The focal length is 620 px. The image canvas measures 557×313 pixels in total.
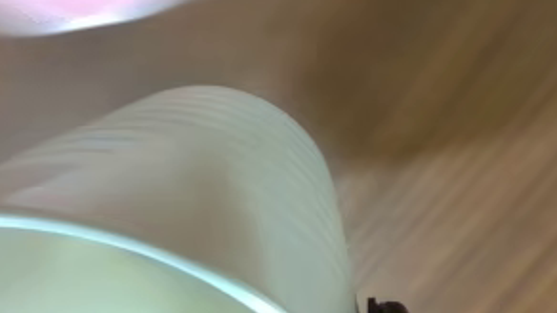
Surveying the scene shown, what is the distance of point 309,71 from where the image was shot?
0.187 metres

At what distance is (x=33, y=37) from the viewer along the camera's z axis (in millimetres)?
223

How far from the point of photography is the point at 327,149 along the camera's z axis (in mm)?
191

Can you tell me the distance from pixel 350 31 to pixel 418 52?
0.021 metres

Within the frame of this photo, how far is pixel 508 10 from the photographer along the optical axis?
0.160 meters

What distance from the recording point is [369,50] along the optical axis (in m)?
0.179

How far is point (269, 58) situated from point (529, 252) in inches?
3.82

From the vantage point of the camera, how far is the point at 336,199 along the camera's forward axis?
7.65 inches

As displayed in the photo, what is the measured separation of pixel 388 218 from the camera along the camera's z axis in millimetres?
190

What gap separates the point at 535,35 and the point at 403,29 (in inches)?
1.45

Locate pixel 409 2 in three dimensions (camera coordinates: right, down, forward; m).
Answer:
(0.037, -0.044, 0.171)

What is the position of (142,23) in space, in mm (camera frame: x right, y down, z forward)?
(-43, -43, 205)

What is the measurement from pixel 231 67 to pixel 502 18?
3.31 inches

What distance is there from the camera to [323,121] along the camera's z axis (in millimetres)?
190

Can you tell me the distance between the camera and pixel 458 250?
0.183 m

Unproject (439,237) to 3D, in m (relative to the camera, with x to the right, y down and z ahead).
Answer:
(0.049, 0.024, 0.185)
